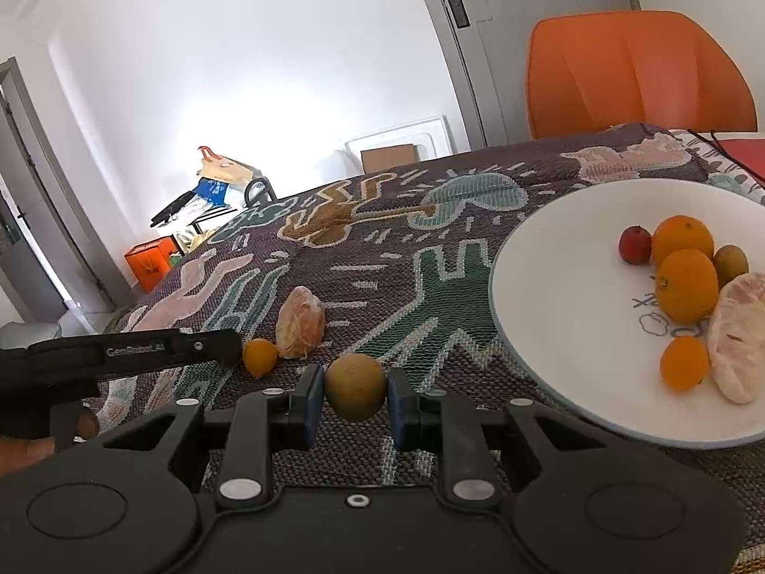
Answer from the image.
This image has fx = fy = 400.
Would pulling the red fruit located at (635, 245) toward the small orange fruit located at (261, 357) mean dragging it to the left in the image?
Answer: yes
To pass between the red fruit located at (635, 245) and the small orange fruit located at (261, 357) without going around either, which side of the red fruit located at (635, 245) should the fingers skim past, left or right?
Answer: left
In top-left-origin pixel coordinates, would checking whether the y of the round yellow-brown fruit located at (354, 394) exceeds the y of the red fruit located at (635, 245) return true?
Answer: yes
